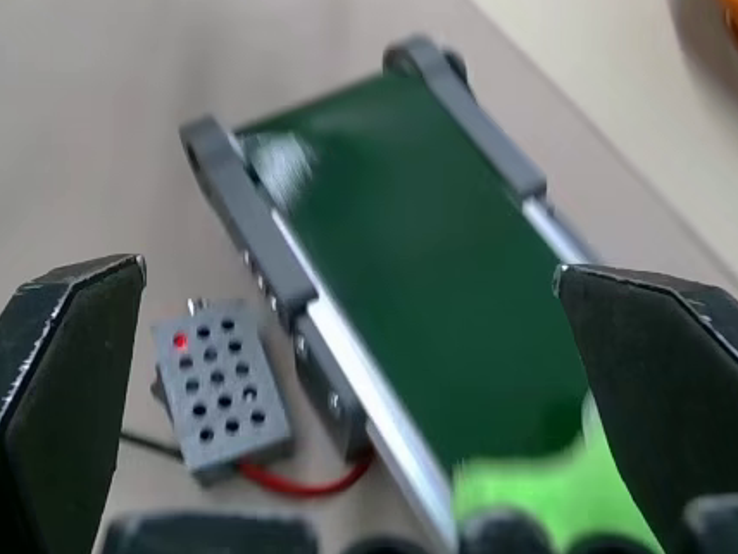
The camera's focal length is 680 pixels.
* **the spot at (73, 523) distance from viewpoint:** 7cm.
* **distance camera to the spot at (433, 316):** 23cm.
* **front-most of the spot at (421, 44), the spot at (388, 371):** The spot at (388, 371).
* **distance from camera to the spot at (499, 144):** 27cm.
